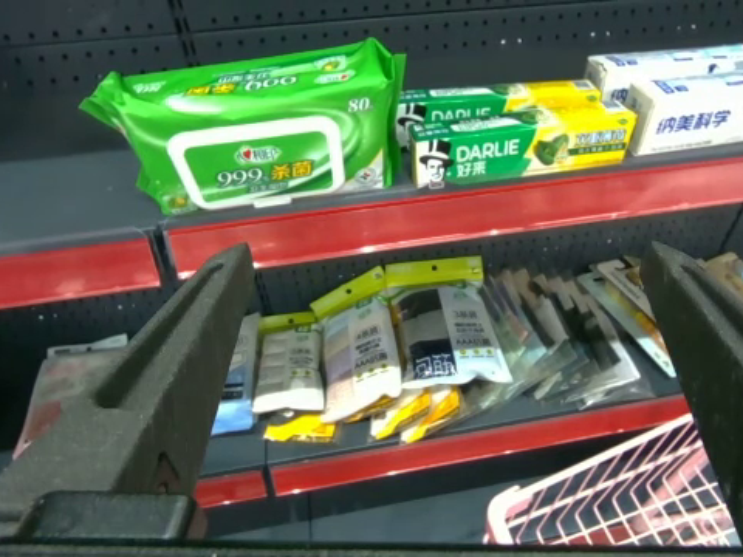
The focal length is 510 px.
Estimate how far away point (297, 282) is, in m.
0.865
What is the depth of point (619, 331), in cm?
102.4
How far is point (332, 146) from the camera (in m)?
0.373
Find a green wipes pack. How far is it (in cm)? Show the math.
Pixel: (257, 132)
Opposite edges: (131, 146), (394, 112)
Size in pixels = √((394 − 131)² + (146 − 112)²) = 265 px
Actual size ≈ 18.5 cm
Depth = focal length × actual size ÷ size in pixels = 510 × 18.5 ÷ 265 = 35.6 cm
